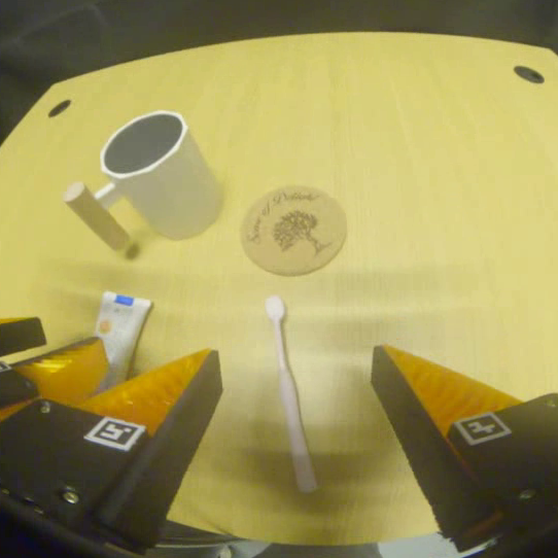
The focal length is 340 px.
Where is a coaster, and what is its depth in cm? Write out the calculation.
Location: (294, 221)
Endpoints: (241, 230), (346, 230)
Span in pixels = 346 - 241 = 105 px
True span ≈ 8.2 cm
Depth = focal length × true span / span in pixels = 340 × 8.2 / 105 = 26.6 cm
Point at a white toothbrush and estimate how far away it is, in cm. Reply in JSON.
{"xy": [304, 474], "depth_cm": 15.7}
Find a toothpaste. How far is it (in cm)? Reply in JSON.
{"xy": [120, 319], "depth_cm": 21.8}
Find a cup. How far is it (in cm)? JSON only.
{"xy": [171, 165], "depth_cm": 20.3}
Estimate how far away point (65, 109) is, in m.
0.484
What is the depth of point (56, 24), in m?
0.465
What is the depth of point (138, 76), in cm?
48.9
